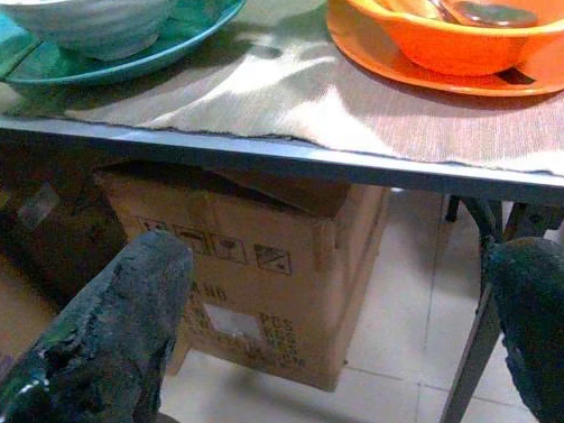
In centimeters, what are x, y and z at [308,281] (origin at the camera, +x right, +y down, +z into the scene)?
(3.6, 9.4, 60.7)

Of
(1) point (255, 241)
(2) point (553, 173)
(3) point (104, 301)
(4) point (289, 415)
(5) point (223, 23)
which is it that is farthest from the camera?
(4) point (289, 415)

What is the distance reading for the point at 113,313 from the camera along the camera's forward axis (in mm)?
70

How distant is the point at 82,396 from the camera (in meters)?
0.06

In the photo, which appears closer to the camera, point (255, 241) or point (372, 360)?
point (255, 241)

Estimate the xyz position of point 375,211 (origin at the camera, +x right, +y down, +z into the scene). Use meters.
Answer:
(0.167, 0.000, 0.805)

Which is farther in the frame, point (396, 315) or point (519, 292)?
point (396, 315)

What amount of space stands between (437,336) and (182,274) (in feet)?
2.86

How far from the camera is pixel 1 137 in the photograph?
1.159ft

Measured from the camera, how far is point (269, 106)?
318 mm

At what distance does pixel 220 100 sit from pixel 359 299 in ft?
2.00

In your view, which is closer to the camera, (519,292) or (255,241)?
(519,292)

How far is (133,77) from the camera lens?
34.7 cm

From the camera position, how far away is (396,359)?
854mm

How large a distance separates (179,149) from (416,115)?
6.16 inches

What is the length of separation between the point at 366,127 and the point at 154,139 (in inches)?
5.51

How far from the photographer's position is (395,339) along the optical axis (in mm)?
875

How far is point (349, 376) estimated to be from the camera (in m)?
0.85

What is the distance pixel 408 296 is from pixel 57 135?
29.98 inches

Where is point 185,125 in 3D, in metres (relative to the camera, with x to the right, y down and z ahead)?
(-0.065, -0.058, 0.312)

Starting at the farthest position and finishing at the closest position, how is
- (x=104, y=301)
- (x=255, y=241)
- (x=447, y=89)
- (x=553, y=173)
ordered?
1. (x=255, y=241)
2. (x=447, y=89)
3. (x=553, y=173)
4. (x=104, y=301)

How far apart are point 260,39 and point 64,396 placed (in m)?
0.37

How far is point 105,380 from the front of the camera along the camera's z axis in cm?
6.6
